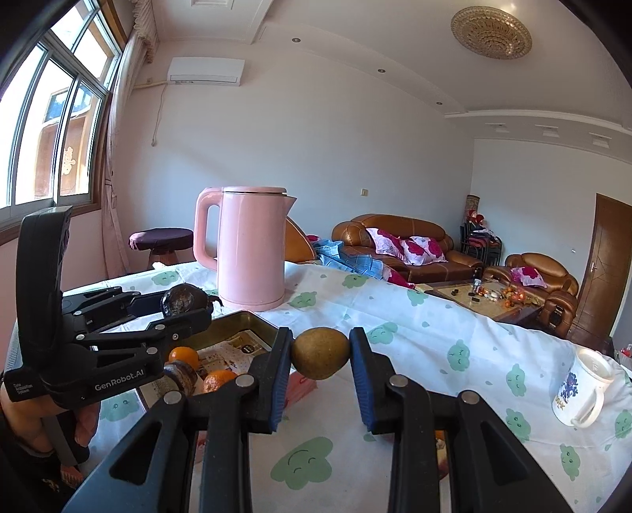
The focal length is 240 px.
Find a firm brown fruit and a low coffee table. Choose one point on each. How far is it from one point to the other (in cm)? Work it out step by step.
Firm brown fruit: pixel (321, 353), depth ≈ 10.3 cm
Low coffee table: pixel (486, 299), depth ≈ 153.7 cm
Offset across the image ≈ 129.5 cm
Depth offset = 153.7 - 10.3 = 143.4 cm
Distance = √(offset across the image² + depth offset²) = √(129.5² + 143.4²) = 193.2 cm
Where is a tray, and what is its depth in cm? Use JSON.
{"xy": [236, 322], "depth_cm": 34.4}
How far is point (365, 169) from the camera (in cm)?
284.1
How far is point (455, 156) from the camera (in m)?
3.450
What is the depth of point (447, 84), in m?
2.169
